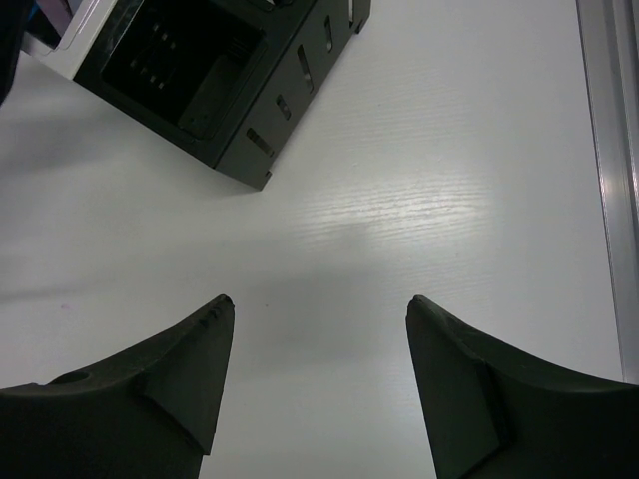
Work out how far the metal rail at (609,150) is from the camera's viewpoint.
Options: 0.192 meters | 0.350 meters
0.350 meters
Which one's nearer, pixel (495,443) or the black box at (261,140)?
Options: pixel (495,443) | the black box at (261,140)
pixel (495,443)
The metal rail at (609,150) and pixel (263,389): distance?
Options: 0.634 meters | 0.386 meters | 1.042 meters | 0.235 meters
0.386 meters
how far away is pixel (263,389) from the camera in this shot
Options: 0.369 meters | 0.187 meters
0.369 meters
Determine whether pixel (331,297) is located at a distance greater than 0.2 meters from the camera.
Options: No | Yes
Yes
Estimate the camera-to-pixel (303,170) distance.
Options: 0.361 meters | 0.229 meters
0.361 meters
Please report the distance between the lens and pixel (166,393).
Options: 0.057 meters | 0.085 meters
0.085 meters
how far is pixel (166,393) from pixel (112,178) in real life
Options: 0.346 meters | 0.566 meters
0.346 meters
